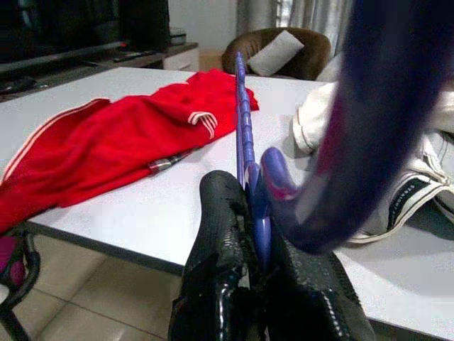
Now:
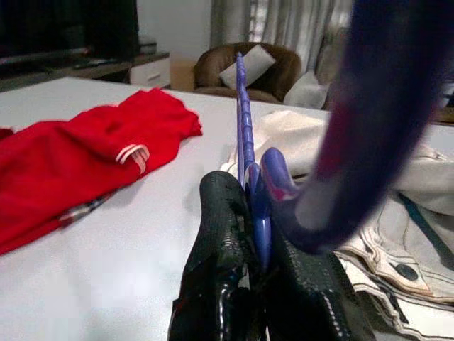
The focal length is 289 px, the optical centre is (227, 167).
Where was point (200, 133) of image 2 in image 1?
[257, 108]
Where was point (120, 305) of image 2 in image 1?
hidden
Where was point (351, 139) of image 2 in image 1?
on the gripper
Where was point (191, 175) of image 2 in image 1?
[258, 139]
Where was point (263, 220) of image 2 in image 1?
on the gripper
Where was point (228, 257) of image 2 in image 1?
on the gripper
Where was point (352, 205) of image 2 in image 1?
on the gripper
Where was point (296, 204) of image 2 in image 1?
on the gripper
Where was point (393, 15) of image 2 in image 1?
on the gripper
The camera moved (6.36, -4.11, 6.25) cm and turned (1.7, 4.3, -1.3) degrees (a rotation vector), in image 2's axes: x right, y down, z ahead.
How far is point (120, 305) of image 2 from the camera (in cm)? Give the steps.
Match in image 1: hidden, so can't triangulate
Estimated depth ≈ 21.5 cm
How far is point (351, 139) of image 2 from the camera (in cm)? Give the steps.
Match in image 1: it moves with the camera, so can't triangulate
Estimated depth ≈ 6.5 cm
